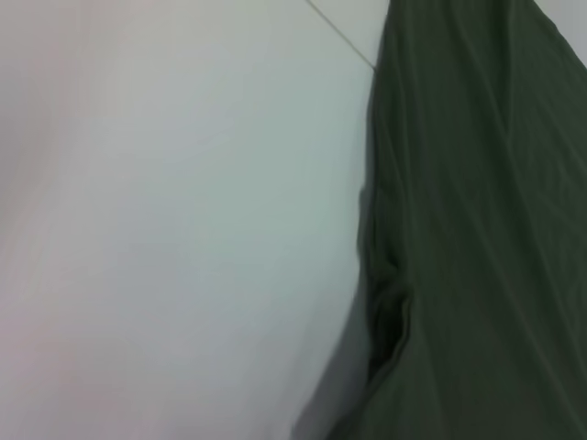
> Straight-line distance, point (x=326, y=274) to point (x=342, y=306) in mm? Roughly is fine. Reply in plain English.
The segment joining point (x=326, y=274) and point (x=342, y=306) has a length of 16 mm.
> Depth of point (x=267, y=291) from the viewer in mm? Roughly is fine. Reply in plain English.
Looking through the camera, point (x=267, y=291) is about 228 mm away.
> I need to know which is nearer the camera, point (x=111, y=49) or point (x=326, y=274). Reply in plain English.
Comparing point (x=111, y=49) with point (x=326, y=274), the nearer to the camera is point (x=111, y=49).
> Estimate the distance that separates point (x=111, y=49) and point (x=217, y=227). Use mm. Roughly is fine. Reply in plain English.
Straight-line distance, point (x=111, y=49) to point (x=217, y=227): 79 mm.
> Can you tell me which is farther away, point (x=342, y=306) or point (x=150, y=294)? Reply in plain English.
Ranking point (x=342, y=306) and point (x=150, y=294) by depth, the farther comes out as point (x=342, y=306).
> Assess if point (x=40, y=390) is at a larger distance from the camera than point (x=217, y=227). (Y/N)
N
